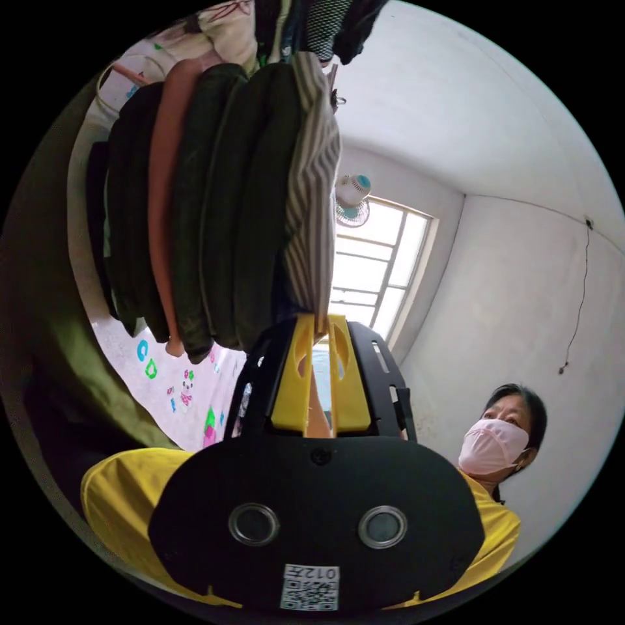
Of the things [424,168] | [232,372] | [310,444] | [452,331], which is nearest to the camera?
[310,444]

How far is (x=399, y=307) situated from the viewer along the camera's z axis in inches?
119.15

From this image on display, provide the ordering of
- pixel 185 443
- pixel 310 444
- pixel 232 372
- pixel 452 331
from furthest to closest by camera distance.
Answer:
1. pixel 452 331
2. pixel 232 372
3. pixel 185 443
4. pixel 310 444

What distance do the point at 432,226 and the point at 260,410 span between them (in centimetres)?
316.2

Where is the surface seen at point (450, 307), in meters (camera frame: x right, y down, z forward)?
(2.092, -0.152, 2.352)

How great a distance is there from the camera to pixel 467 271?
79.34 inches

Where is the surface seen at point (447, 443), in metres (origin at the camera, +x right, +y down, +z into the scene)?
(1.978, 1.852, 1.897)

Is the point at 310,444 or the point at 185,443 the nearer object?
the point at 310,444

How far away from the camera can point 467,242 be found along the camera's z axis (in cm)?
198.8

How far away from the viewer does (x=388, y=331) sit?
330.0 centimetres

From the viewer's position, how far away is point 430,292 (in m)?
2.683

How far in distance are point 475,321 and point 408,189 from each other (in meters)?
1.956

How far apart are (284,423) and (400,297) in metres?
3.297

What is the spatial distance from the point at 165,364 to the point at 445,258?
11.021 ft

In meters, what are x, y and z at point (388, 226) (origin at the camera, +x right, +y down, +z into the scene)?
(1.071, -1.301, 2.335)

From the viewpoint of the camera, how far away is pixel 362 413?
0.065 metres

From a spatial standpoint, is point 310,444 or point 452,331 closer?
point 310,444

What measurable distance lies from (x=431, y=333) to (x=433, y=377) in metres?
0.751

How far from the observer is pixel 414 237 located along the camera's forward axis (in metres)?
2.441

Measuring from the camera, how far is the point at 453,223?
2095 millimetres

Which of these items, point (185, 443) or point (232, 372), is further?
point (232, 372)

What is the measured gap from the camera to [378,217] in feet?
7.436

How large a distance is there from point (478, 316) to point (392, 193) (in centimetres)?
195.5
